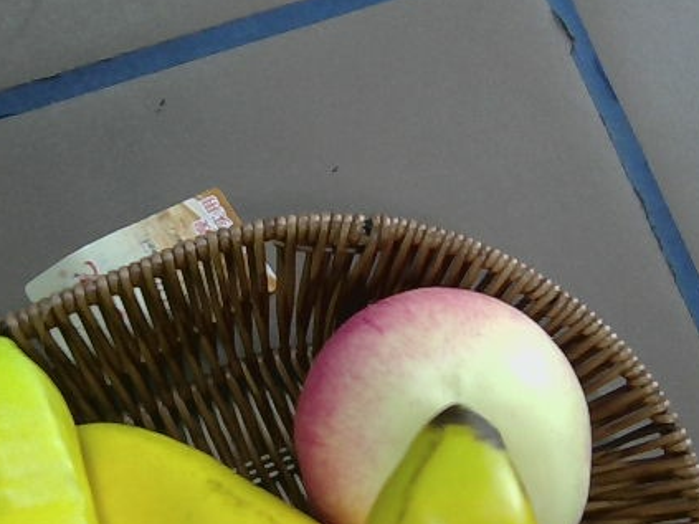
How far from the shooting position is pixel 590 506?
0.795 ft

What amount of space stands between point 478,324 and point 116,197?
136 mm

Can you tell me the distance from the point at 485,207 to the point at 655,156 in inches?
2.84

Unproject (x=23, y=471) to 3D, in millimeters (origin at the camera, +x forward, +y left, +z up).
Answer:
(169, 73, -47)

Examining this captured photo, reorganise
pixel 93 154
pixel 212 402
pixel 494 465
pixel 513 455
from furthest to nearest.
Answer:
pixel 93 154 > pixel 212 402 > pixel 513 455 > pixel 494 465

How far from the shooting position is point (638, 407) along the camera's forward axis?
232 millimetres

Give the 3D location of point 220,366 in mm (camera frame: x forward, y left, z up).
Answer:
(237, 40, -33)

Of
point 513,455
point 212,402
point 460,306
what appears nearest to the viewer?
point 513,455

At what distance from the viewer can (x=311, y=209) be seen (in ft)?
0.892

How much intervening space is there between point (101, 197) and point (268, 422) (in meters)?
0.096

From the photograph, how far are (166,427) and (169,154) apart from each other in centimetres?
9.5

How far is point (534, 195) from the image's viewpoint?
284 millimetres

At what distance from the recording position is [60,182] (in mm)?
262

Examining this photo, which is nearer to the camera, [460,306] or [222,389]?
[460,306]

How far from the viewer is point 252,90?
0.913 ft

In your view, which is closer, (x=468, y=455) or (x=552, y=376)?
(x=468, y=455)

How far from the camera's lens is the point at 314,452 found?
0.195 metres

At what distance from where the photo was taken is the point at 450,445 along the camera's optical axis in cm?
11.7

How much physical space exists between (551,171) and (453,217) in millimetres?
43

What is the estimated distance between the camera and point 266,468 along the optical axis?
0.237 m

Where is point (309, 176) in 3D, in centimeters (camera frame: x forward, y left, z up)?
(27.4, 1.4, 3.0)

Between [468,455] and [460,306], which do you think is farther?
[460,306]

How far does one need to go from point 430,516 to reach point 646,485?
15.4 centimetres
